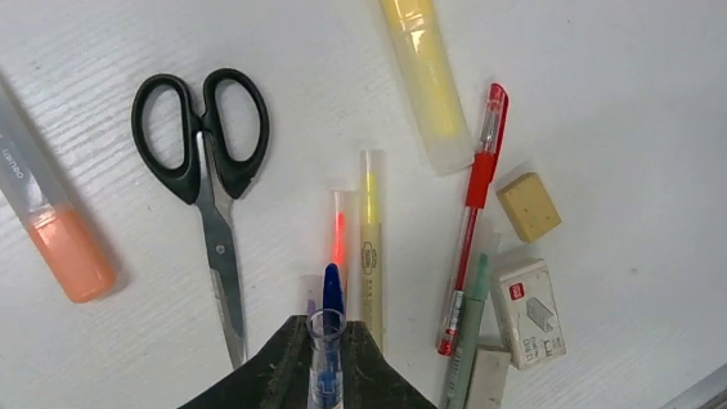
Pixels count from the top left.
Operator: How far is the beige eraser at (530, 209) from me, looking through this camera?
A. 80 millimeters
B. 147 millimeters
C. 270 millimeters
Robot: C. 270 millimeters
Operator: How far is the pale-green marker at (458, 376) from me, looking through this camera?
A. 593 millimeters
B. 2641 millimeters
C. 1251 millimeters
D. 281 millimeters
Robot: D. 281 millimeters
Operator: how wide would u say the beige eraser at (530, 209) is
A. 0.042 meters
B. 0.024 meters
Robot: B. 0.024 meters
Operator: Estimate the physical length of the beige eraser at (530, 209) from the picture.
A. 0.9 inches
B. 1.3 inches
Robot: B. 1.3 inches
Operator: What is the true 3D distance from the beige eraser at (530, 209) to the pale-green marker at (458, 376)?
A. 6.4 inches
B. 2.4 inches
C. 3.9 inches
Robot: C. 3.9 inches
